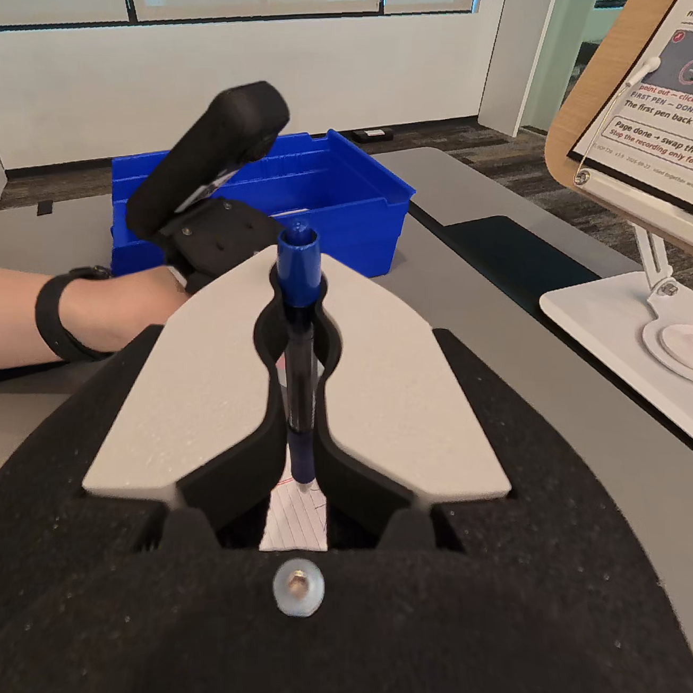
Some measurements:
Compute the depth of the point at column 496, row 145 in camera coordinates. 298.5 centimeters
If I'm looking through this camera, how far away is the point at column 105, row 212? 56.0 centimeters
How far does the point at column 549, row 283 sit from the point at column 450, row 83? 324.9 centimeters
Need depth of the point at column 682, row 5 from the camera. 30.3 centimeters
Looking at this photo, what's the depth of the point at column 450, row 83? 304.9 centimeters
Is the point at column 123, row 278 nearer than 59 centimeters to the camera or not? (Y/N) Y
